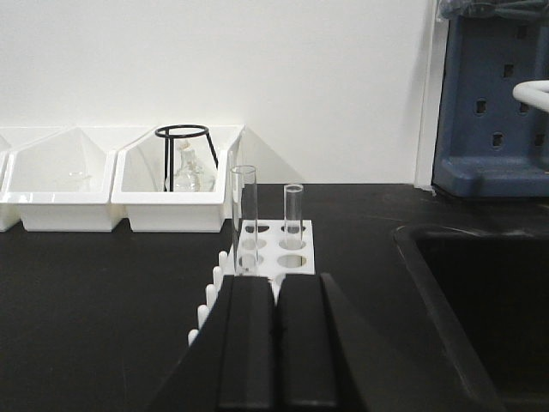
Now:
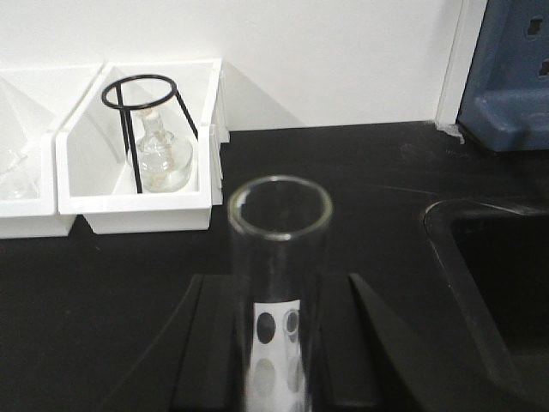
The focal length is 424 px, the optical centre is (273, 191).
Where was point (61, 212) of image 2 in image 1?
[112, 202]
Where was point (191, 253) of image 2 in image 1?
[204, 244]
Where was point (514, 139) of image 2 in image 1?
[471, 185]
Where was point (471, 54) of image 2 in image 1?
[435, 128]
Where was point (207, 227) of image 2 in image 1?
[219, 230]
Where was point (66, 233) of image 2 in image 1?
[110, 230]
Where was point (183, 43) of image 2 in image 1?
[217, 112]
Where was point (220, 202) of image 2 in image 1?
[231, 217]
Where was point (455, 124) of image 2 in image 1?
[430, 185]
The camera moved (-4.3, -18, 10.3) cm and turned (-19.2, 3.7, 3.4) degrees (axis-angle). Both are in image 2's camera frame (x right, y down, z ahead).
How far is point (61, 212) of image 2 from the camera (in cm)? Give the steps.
Same point in image 1: (112, 202)
Lens distortion: small
Without the rotation = (112, 202) rotated by (19.2, -3.7, -3.4) degrees = (68, 65)
Parallax in y = 65 - 212 = -147 px
Pixels from centre = 65 - 191 = -126 px
Depth = (focal length × move down - pixels from centre × move ahead) / parallax = (424 × (-18) - (-126) × 10.3) / (-147) = (-7632 - (-1297.8)) / (-147) = -6334.2 / (-147) = 43.1 cm
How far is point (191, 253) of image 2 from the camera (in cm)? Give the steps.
Same point in image 1: (204, 244)
Lens distortion: small
Without the rotation = (204, 244) rotated by (19.2, -3.7, -3.4) degrees = (173, 105)
Parallax in y = 105 - 253 = -148 px
Pixels from centre = 105 - 191 = -86 px
Depth = (focal length × move down - pixels from centre × move ahead) / parallax = (424 × (-18) - (-86) × 10.3) / (-148) = (-7632 - (-885.8)) / (-148) = -6746.2 / (-148) = 45.6 cm
